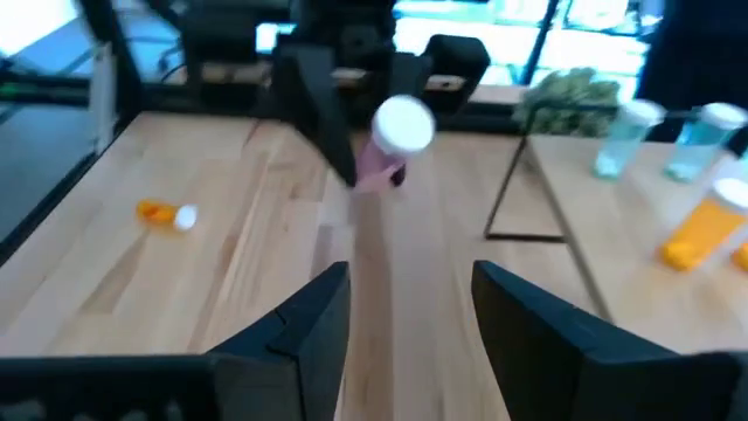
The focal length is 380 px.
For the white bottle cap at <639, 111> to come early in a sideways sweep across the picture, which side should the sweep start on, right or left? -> right
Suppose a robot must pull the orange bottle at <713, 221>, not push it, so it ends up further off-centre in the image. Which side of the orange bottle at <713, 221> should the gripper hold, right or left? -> right
